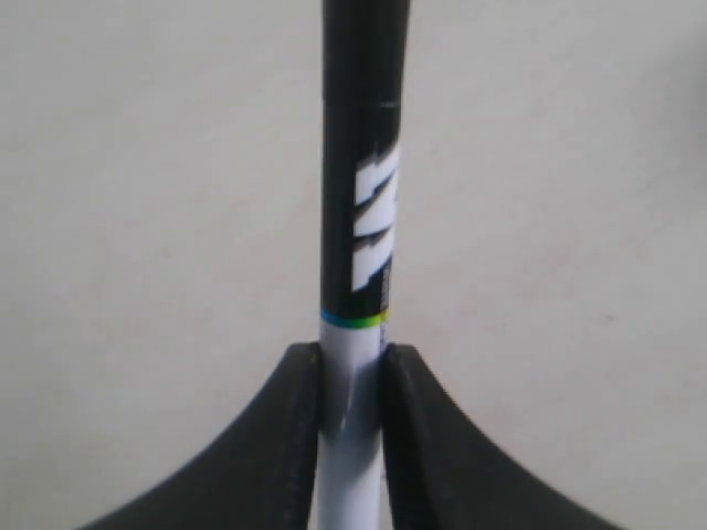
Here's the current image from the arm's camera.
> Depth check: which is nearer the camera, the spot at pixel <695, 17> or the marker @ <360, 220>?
The marker @ <360, 220> is nearer the lens.
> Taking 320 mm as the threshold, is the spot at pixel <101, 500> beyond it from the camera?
no
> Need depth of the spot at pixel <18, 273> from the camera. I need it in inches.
Depth: 9.3 in.
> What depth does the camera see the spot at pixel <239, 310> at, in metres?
It's roughly 0.231 m from the lens.
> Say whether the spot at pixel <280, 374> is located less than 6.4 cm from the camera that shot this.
no
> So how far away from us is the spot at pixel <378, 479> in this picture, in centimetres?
Roughly 11.7 cm from the viewpoint.
